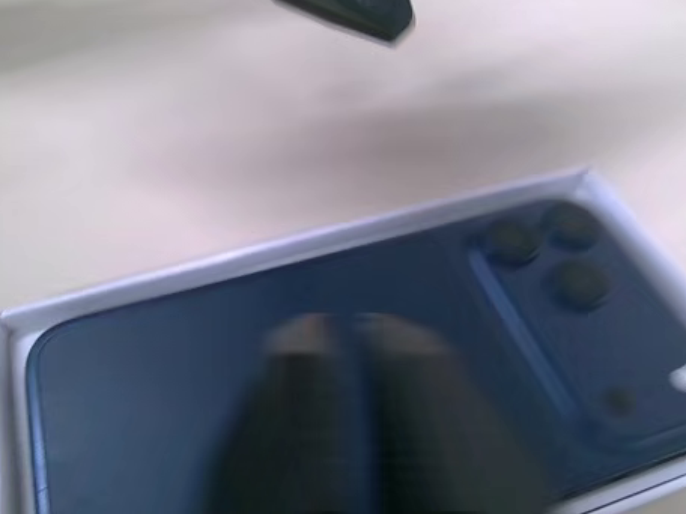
Input: At what distance from the camera does point (652, 453) appear in centimetres? Round it.
Output: 11 centimetres
Input: Guess how far point (497, 108) is from the lens. Report lengths in centimetres. Round it.
Output: 22 centimetres
Input: what is distance of point (462, 299) to the camera
Report lengths in centimetres. Round it.
Output: 14 centimetres
Input: Estimate depth: point (579, 356). Report lengths in centimetres. Round it.
Output: 13 centimetres
Input: distance camera point (534, 408)
Report lengths in centimetres. Round it.
Output: 12 centimetres
Input: Relative to point (411, 349), how far back does point (492, 241) sit in centimetres? Round it.
Output: 6 centimetres
